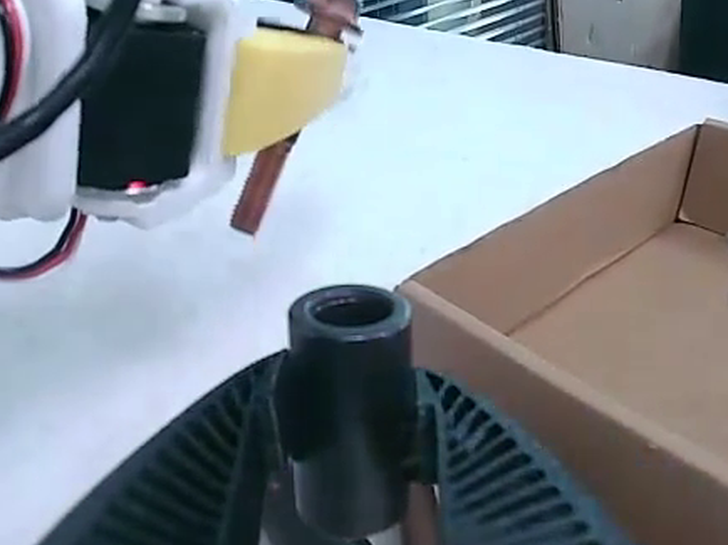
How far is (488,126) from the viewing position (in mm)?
384

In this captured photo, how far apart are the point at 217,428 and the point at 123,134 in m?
0.06

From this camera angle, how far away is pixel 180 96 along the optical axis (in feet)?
0.46

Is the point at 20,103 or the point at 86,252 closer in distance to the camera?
the point at 20,103

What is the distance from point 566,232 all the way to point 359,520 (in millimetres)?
142

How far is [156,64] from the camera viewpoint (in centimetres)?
13.4

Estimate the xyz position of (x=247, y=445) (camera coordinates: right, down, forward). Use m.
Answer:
(-0.016, 0.023, 0.103)

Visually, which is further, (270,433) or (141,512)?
(270,433)

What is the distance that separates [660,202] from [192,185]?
183mm

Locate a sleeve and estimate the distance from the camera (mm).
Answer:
(348, 393), 109 mm

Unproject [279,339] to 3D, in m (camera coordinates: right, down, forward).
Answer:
(-0.027, 0.022, 0.246)

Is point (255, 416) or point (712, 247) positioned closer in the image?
point (255, 416)

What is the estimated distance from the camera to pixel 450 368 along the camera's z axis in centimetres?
18.7

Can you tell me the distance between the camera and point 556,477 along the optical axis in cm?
9.4

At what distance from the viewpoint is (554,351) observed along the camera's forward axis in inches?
8.94

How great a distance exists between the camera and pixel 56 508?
193 millimetres

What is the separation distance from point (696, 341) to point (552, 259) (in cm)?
4.9

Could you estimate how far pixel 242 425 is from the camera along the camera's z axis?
105 millimetres
